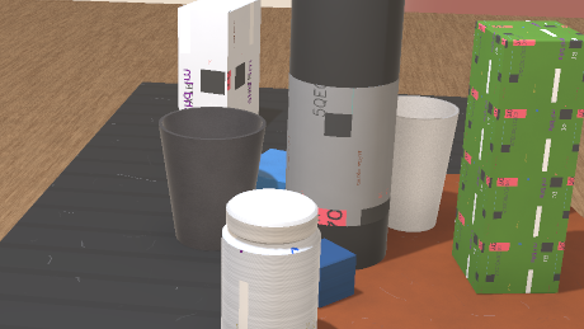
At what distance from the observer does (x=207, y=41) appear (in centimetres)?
91.8

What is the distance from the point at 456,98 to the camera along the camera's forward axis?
3.980 ft

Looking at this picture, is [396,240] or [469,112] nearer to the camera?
[469,112]

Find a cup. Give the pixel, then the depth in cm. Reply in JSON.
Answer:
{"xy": [208, 168], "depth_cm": 71.1}

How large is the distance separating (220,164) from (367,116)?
0.412ft

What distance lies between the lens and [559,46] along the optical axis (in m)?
0.632

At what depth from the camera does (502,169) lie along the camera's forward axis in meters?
0.661

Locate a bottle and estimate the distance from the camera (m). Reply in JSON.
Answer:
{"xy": [347, 71], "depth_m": 0.664}

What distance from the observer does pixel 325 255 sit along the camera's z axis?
0.668 meters

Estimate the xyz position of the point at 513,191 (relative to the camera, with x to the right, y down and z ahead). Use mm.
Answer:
(165, 20, 669)

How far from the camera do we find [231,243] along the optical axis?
1.857ft

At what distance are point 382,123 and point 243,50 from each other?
0.307 metres

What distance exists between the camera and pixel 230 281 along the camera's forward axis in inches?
22.64

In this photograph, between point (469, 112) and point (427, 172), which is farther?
point (427, 172)

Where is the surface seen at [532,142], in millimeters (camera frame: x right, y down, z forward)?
(175, -16, 656)

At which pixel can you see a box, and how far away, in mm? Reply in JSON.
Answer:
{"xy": [220, 52], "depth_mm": 917}

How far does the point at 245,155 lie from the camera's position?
71.9cm

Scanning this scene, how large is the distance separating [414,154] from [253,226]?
25.5 cm

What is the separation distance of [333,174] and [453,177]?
27.5 centimetres
